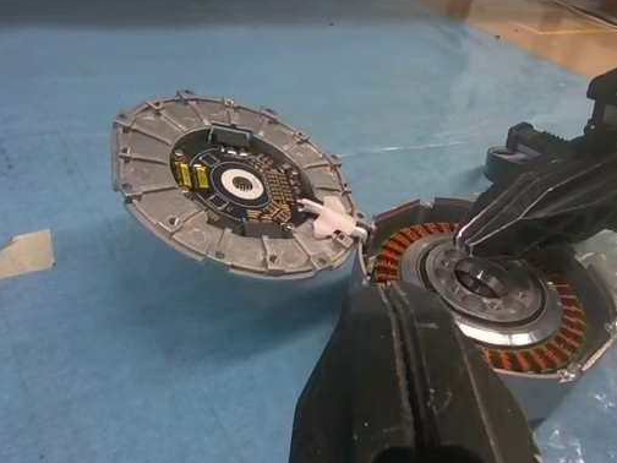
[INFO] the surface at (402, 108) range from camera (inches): 15.1
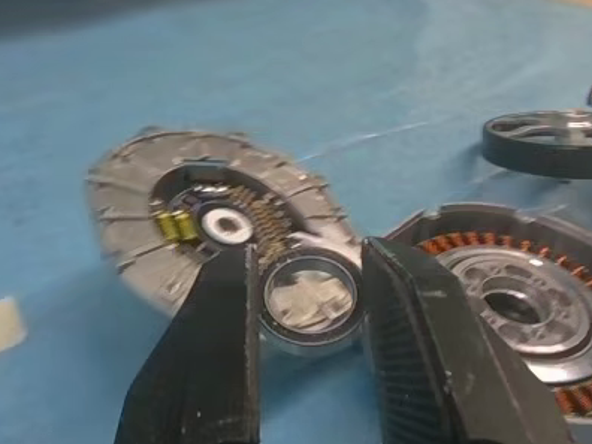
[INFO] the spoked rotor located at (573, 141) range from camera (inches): 11.1
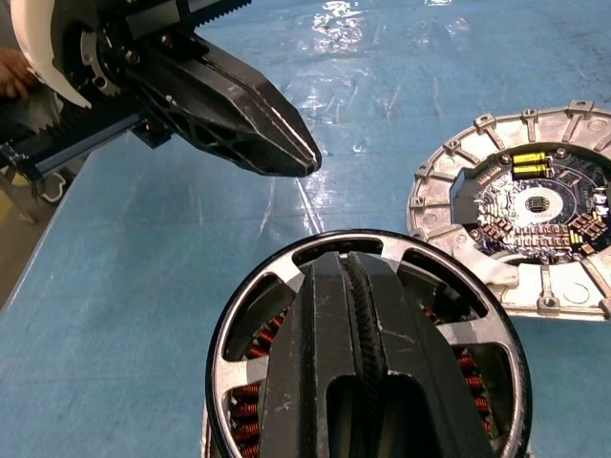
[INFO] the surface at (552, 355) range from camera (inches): 5.8
